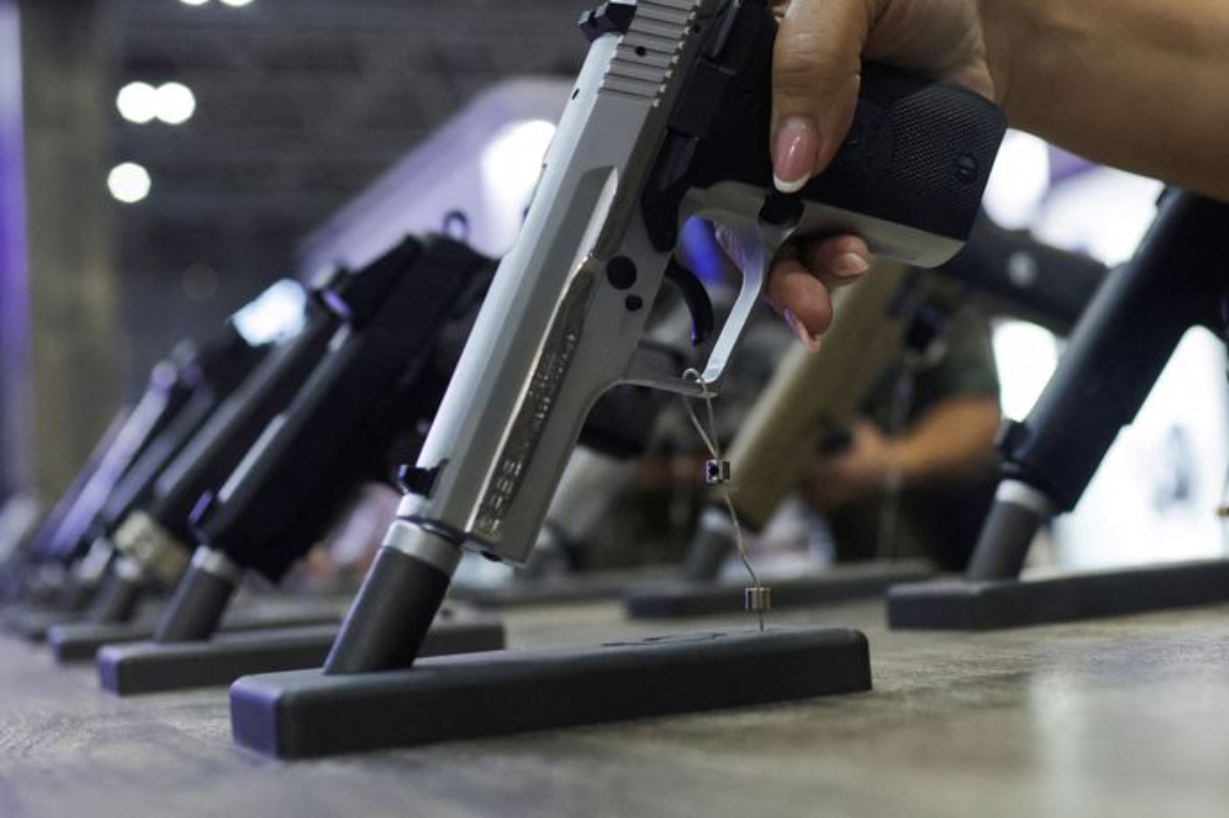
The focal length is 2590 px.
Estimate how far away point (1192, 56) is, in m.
1.030
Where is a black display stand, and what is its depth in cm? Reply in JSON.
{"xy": [541, 688], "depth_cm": 81.4}
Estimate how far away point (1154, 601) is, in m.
1.123
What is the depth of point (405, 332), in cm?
116.0
